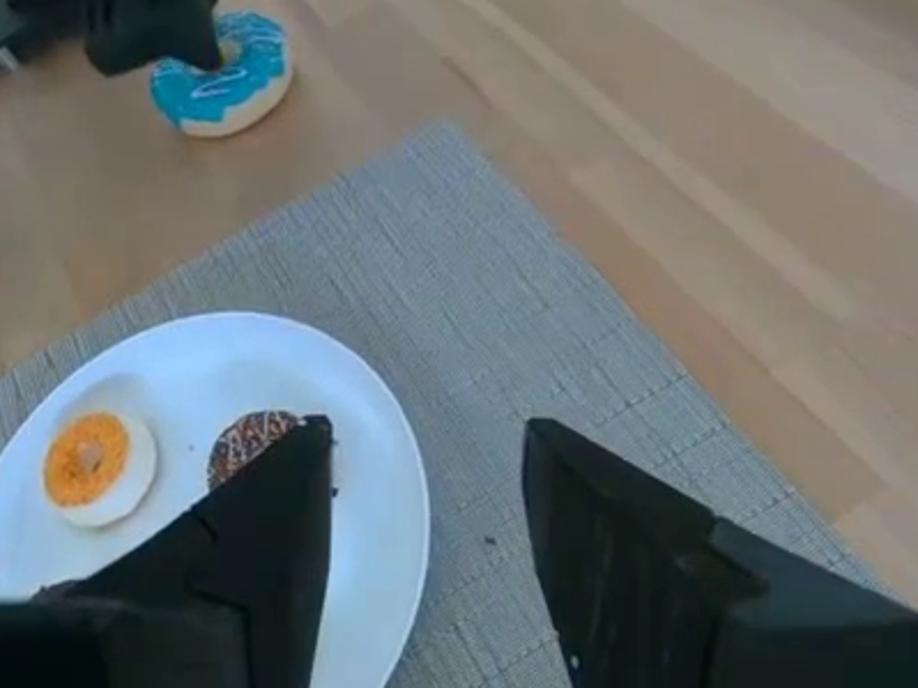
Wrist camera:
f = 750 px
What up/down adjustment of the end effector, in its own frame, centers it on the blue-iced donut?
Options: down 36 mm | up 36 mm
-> up 36 mm
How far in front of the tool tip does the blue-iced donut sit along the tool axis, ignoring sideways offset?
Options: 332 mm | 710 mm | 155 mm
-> 332 mm
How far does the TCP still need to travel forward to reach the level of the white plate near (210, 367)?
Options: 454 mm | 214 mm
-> 214 mm
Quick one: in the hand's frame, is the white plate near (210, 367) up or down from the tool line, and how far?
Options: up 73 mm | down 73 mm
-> down 73 mm
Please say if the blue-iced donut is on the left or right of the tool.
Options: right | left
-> left
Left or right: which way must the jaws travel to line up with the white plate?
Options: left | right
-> left
